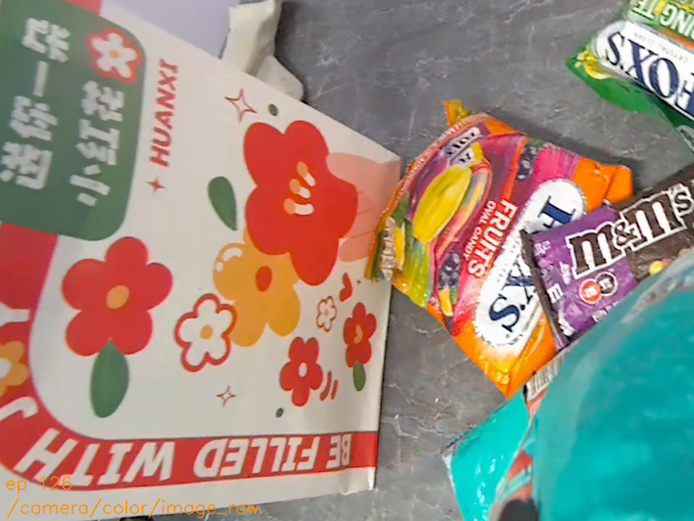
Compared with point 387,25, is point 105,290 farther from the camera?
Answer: nope
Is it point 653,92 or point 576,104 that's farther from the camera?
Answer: point 576,104
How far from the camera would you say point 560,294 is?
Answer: roughly 321 mm
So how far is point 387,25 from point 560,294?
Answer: roughly 316 mm
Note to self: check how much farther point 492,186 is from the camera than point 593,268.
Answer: roughly 62 mm
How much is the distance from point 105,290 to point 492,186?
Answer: roughly 197 mm
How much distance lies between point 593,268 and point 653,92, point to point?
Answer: roughly 94 mm
